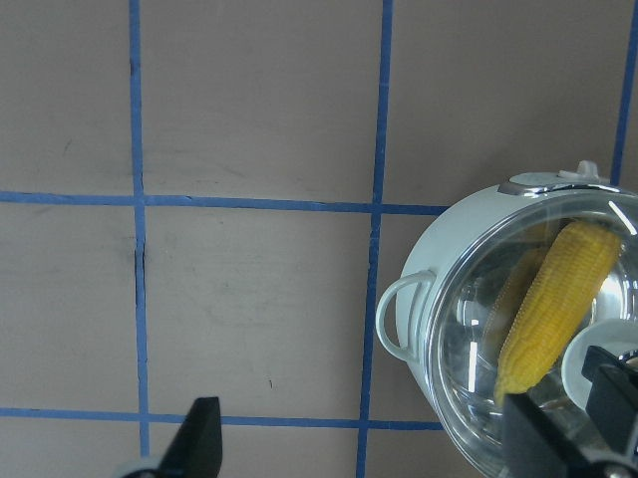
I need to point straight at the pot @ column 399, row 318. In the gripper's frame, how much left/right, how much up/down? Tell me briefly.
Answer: It's 5.7 cm to the right and 3.9 cm down.
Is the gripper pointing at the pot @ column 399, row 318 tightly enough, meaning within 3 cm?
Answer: nope
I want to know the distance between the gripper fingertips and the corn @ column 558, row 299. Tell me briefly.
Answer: It's 29.8 cm.
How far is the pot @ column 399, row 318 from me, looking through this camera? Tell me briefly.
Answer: Maybe 41.4 cm.
